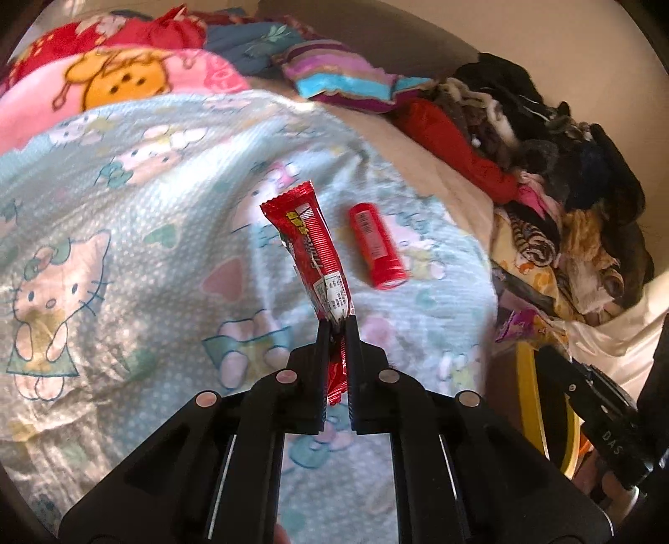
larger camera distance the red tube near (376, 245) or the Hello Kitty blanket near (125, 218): the red tube
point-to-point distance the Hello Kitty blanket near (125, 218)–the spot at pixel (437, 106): 88 centimetres
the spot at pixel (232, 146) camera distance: 25 centimetres
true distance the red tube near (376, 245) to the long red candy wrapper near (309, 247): 13 centimetres
